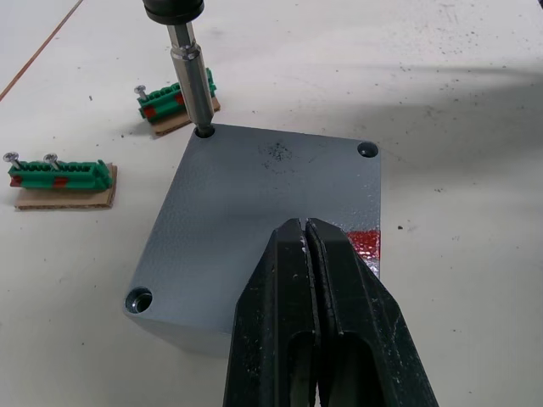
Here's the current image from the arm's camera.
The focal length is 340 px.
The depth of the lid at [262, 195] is 11.1 cm.
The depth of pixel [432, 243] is 16.2 cm.
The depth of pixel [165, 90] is 20.1 cm.
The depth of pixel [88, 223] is 17.4 cm.
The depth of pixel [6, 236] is 17.4 cm.
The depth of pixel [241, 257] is 9.9 cm.
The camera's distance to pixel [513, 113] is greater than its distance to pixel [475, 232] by 4.5 cm.
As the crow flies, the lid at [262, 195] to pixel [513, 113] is 19.3 cm.
